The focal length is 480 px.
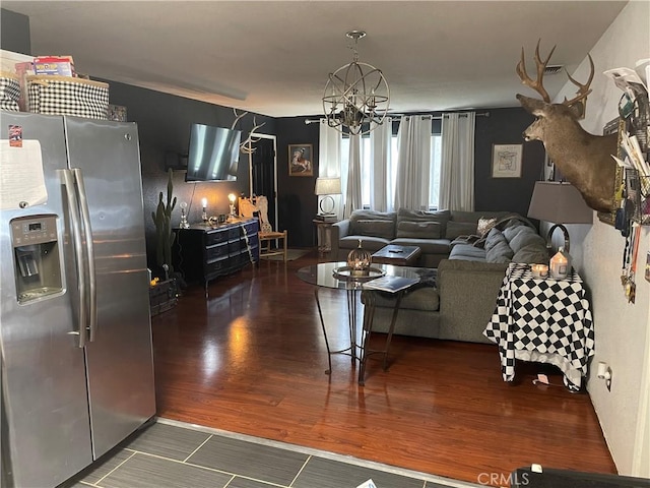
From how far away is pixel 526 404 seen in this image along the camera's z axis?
305 cm

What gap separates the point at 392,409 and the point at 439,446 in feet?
1.50

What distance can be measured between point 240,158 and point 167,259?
270 centimetres

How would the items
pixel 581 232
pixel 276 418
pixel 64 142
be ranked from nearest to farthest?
pixel 64 142
pixel 276 418
pixel 581 232

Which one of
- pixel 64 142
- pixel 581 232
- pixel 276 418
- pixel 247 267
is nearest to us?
pixel 64 142

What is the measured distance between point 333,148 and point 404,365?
5301 millimetres

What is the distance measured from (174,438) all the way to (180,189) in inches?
154

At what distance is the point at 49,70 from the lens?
223 centimetres

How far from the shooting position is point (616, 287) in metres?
2.51

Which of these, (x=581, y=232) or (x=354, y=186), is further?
(x=354, y=186)

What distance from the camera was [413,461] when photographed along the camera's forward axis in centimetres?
247

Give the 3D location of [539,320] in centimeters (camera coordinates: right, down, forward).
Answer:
(144, 51, 321)

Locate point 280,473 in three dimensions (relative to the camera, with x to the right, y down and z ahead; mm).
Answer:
(-219, 1138, 2379)

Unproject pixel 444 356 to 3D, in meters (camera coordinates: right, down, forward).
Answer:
(0.94, 0.89, 3.79)

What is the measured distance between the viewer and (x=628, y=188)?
2.19 metres

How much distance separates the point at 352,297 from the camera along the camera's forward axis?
11.8ft

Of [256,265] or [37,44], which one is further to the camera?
[256,265]

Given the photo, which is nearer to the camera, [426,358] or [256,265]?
[426,358]

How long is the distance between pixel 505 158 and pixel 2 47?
21.6 feet

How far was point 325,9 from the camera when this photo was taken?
259 centimetres

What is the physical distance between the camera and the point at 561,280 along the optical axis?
323 cm

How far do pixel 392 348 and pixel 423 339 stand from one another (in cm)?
35

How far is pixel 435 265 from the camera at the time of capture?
6785mm
